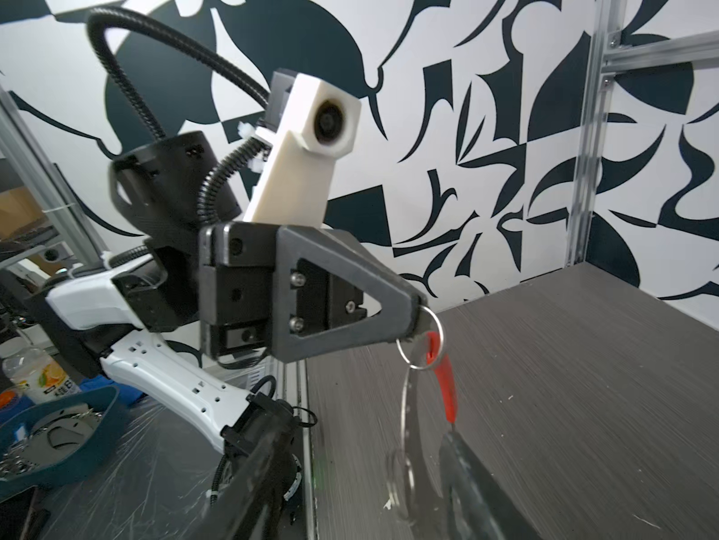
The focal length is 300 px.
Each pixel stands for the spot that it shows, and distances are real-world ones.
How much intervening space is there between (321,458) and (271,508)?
0.46 meters

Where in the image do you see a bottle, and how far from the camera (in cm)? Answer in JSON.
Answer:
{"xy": [40, 374], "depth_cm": 62.4}

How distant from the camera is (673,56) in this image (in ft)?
1.59

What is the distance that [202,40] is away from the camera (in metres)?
0.47

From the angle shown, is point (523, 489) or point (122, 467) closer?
point (523, 489)

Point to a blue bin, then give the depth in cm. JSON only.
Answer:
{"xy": [45, 449], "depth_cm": 57.0}

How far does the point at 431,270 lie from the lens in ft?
2.43

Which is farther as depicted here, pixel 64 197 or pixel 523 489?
pixel 64 197

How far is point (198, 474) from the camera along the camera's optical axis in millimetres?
496

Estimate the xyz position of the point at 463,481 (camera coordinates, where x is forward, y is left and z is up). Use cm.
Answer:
(7.4, -2.5, -4.9)

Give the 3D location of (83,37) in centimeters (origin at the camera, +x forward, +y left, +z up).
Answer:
(44.6, 40.0, 31.8)

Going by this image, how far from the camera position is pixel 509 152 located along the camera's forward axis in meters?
0.66

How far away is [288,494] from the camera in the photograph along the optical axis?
423 mm

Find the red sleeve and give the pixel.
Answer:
(444, 378)

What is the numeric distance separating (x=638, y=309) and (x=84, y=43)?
1.03 meters

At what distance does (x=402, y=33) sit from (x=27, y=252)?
0.76m

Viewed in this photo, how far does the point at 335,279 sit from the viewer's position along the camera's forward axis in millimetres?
166

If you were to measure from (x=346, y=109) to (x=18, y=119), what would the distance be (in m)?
0.61

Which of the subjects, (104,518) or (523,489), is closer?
(523,489)

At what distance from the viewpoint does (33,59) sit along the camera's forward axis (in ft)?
1.46
